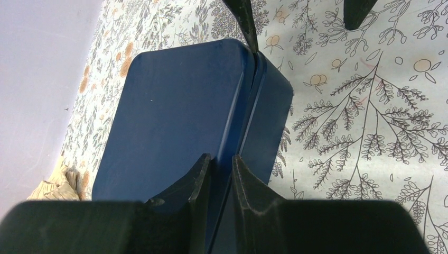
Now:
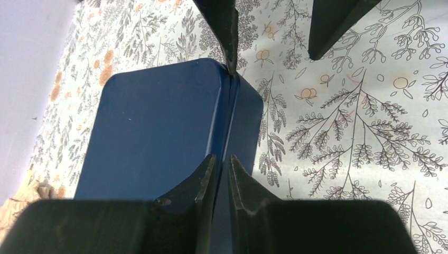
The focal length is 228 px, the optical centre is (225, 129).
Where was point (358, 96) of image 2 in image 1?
[372, 81]
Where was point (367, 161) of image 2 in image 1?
[379, 153]
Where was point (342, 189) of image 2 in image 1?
[349, 182]
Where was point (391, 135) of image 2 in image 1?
[407, 124]
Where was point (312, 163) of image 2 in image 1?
[318, 153]
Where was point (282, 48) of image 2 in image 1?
[293, 33]
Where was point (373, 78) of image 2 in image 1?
[390, 61]
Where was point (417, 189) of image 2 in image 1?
[435, 184]
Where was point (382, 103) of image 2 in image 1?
[399, 89]
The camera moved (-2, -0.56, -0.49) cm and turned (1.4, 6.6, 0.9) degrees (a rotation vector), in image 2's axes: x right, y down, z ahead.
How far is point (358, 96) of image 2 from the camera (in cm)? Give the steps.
In image 1: (372, 81)
Lens distortion: small
With the camera's turn undone = (372, 81) rotated by (-1.4, -6.6, -0.9) degrees = (336, 88)
Disparity in x = 336 - 358 = -22 px
Pixels from centre = 336 - 225 = 111 px
Depth = (focal length · move right - pixels from centre · move ahead) / disparity = (228 · (-2) - 111 · (-0.49)) / (-22) = (-456 - (-54.39)) / (-22) = -401.61 / (-22) = 18.3 cm
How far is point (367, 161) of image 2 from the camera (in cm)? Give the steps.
In image 1: (379, 153)
Lens distortion: small
With the camera's turn undone = (379, 153) rotated by (-1.4, -6.6, -0.9) degrees = (344, 155)
Disparity in x = 344 - 367 = -23 px
Pixels from centre = 344 - 225 = 119 px
Depth = (focal length · move right - pixels from centre · move ahead) / disparity = (228 · (-2) - 119 · (-0.49)) / (-23) = (-456 - (-58.31)) / (-23) = -397.69 / (-23) = 17.3 cm
